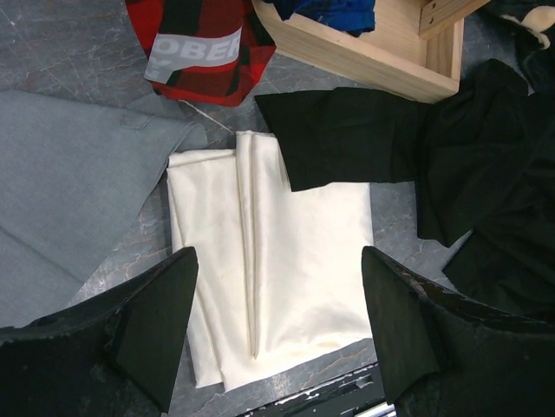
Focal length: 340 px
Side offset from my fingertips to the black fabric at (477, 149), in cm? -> Probably 24.3 centimetres right.
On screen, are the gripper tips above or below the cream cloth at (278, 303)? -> The gripper tips appear above the cream cloth at (278, 303) in the image.
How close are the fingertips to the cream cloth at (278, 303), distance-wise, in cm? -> About 21.2 centimetres from the cream cloth at (278, 303).
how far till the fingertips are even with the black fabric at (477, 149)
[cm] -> Approximately 23.5 centimetres.
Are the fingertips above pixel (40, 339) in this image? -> Yes.
